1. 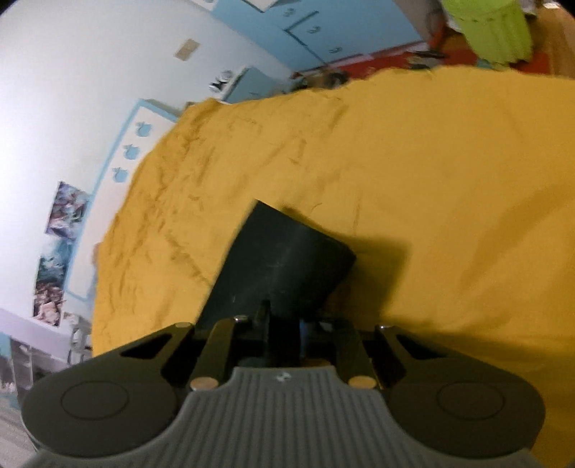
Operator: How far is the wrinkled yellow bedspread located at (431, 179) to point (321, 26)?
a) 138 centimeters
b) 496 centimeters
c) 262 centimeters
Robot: a
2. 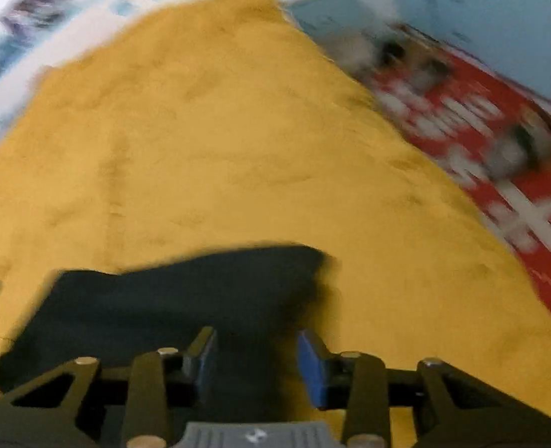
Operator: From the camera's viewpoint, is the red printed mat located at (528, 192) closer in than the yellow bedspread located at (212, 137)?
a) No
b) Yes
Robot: a
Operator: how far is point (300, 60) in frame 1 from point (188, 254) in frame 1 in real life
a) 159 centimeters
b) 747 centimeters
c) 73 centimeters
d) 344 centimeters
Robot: a
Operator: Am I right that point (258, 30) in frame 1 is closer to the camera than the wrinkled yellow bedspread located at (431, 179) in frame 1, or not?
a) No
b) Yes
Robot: a
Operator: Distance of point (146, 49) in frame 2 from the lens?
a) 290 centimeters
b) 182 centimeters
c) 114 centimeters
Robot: c
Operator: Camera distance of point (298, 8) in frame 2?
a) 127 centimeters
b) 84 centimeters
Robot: a
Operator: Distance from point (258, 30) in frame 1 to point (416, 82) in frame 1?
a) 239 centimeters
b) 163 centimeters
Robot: b
